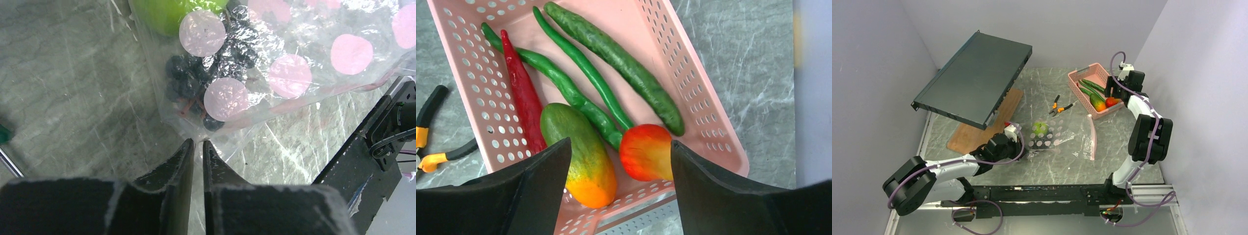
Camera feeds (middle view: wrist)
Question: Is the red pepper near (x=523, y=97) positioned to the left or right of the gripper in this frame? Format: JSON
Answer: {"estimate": "left"}

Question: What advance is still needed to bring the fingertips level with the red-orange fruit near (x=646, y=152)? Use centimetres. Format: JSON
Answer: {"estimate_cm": 1.8}

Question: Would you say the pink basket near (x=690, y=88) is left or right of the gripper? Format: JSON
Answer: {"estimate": "right"}

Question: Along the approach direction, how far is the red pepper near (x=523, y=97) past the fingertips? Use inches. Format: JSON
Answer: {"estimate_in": 3.8}

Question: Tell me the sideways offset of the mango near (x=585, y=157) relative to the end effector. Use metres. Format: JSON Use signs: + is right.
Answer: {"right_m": -0.034}

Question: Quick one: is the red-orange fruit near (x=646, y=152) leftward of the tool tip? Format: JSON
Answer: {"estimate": false}

